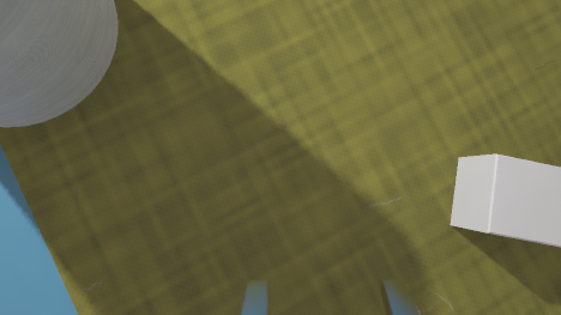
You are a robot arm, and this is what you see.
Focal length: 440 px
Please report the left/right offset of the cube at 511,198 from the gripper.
Right by 8.2 centimeters

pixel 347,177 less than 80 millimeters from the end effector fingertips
Nope

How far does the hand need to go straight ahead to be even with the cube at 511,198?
7.6 centimeters

